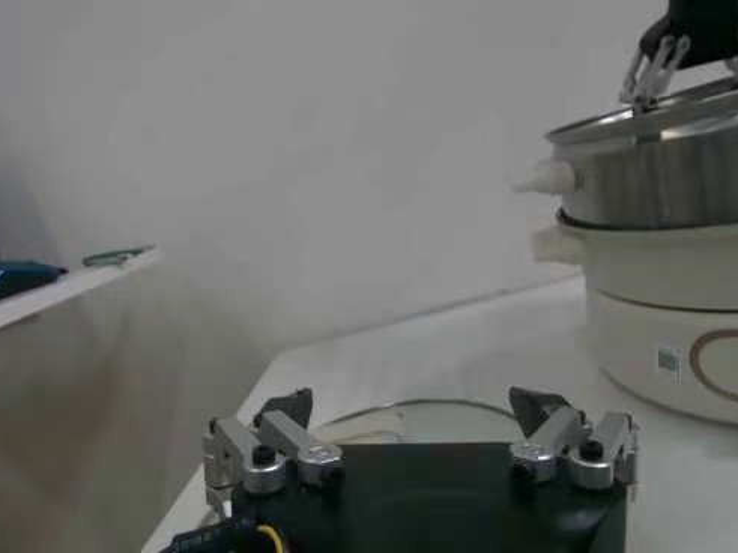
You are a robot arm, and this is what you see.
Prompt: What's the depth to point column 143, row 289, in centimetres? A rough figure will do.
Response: Roughly 80 cm.

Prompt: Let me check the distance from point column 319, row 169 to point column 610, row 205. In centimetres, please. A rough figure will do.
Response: Roughly 46 cm.

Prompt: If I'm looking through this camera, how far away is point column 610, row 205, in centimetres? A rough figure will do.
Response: Roughly 34 cm.

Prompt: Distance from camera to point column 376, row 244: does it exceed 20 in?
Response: Yes.

